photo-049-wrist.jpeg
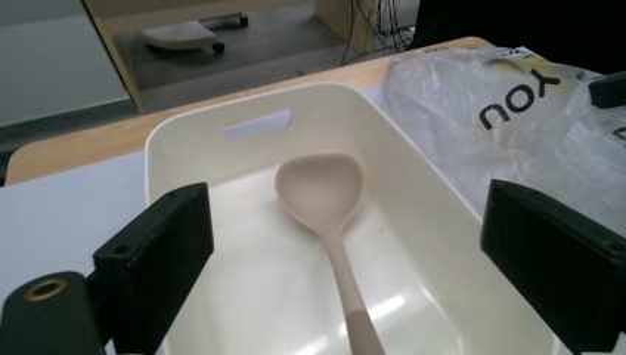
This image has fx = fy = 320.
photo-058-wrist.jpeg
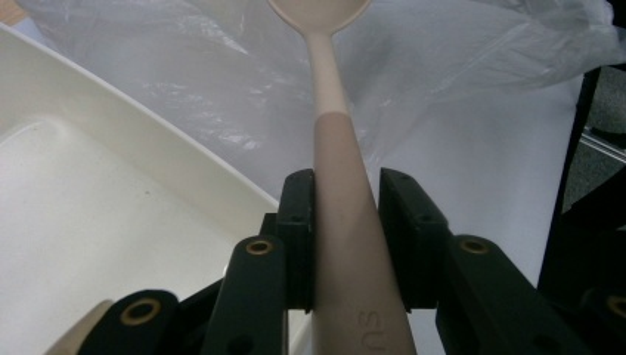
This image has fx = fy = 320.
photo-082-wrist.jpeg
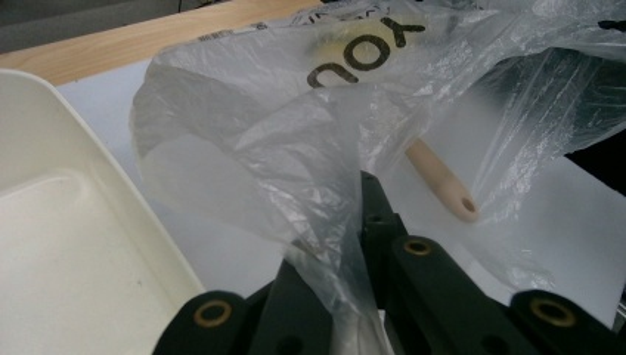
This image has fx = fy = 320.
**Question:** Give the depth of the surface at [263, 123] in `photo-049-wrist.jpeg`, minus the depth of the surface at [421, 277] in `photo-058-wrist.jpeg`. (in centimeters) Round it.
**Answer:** 26 cm.

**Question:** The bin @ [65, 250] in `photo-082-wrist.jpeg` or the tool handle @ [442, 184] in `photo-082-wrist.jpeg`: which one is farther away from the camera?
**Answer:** The tool handle.

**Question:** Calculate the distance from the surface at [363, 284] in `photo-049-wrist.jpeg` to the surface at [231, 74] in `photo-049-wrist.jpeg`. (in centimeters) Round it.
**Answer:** 149 cm.

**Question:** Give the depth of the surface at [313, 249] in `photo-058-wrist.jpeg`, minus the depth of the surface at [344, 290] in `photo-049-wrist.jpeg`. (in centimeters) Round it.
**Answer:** -12 cm.

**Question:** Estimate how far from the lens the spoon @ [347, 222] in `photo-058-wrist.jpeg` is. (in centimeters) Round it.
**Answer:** 9 cm.

